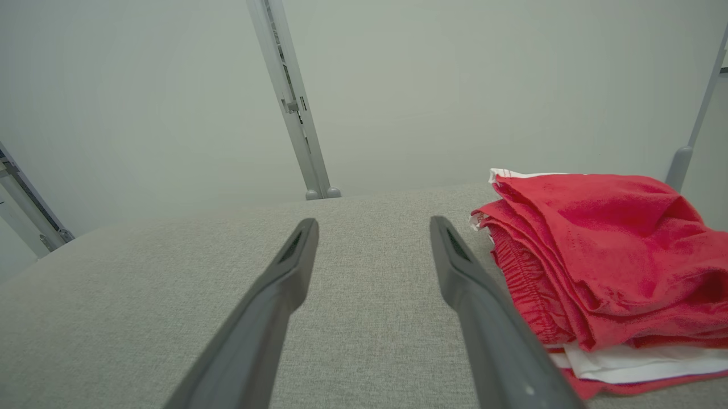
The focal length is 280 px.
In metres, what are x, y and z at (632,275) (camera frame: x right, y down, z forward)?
(0.166, 0.045, 0.166)

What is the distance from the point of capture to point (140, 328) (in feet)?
0.93

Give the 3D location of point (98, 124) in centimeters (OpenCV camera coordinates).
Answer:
(-79.8, -23.7, 81.2)

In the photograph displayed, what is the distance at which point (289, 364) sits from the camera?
0.22 meters

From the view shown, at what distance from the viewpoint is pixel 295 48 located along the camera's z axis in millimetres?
661

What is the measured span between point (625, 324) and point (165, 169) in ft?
3.48

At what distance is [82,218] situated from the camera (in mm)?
1000

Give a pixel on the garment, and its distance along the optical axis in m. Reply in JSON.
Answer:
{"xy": [596, 267], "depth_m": 0.169}

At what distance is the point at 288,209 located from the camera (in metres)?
0.48

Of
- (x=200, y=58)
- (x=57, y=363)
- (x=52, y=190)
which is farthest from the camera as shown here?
(x=52, y=190)

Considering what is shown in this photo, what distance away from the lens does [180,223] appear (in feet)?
1.66

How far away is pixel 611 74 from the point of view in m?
0.61

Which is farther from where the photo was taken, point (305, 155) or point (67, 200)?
point (67, 200)

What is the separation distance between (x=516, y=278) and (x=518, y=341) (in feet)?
0.50

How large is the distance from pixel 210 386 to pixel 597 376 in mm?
215

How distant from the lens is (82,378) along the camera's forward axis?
0.24 meters

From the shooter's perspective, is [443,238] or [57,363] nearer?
[443,238]

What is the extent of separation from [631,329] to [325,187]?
74.4cm
